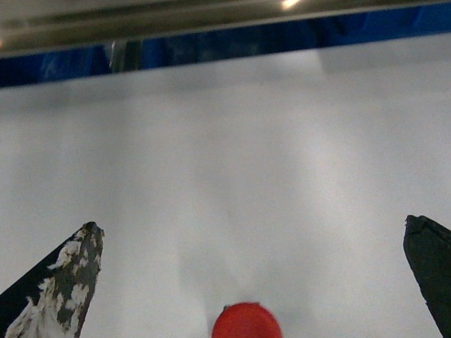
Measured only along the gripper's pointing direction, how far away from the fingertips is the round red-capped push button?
42 mm
